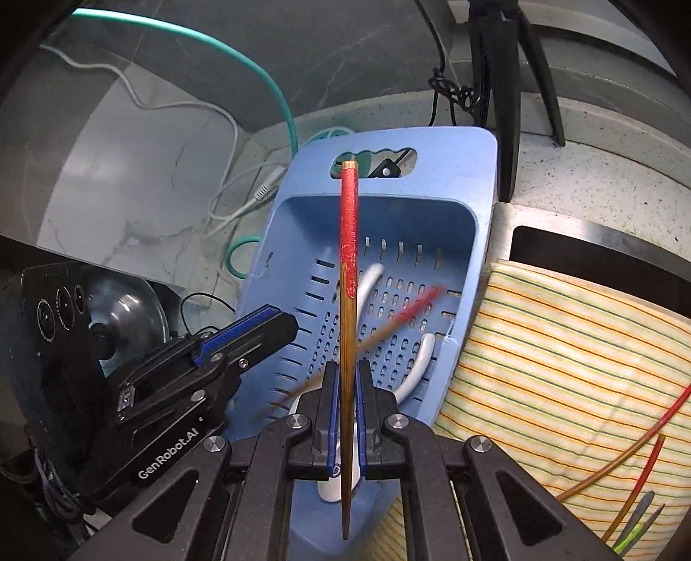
Give me the range from the camera to the striped yellow cloth @ <562, 367>.
a: 0.124 m
b: 0.197 m

a

Given the blue slotted basket @ <454, 181> and the red-tipped wooden chopstick @ <415, 309>, return the one closer to the camera.
a: the blue slotted basket
b: the red-tipped wooden chopstick

a

What is the depth value of the point at <496, 388>?
a: 0.145 m
b: 0.282 m
c: 0.074 m

a

what is distance of the point at <219, 415> to the camera
a: 0.173 m
b: 0.328 m
c: 0.048 m
d: 0.091 m

d

The striped yellow cloth @ <562, 367> and the red-tipped wooden chopstick @ <415, 309>: distance?
a: 0.355 m
b: 0.123 m
c: 0.249 m
d: 0.175 m

b

What is the depth value of the point at <378, 518>?
a: 0.379 m
b: 0.121 m
c: 0.214 m
d: 0.671 m

b

Find the depth of the point at <147, 260>.
a: 0.047 m
b: 0.311 m
c: 0.088 m
d: 0.165 m

b

